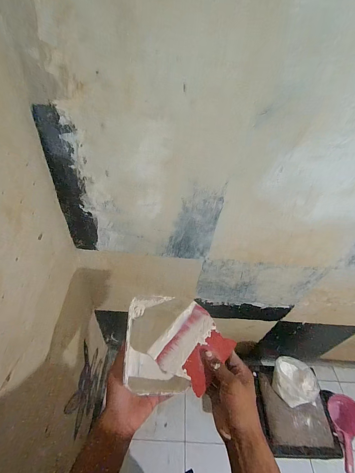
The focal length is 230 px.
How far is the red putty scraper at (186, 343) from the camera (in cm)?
40.2
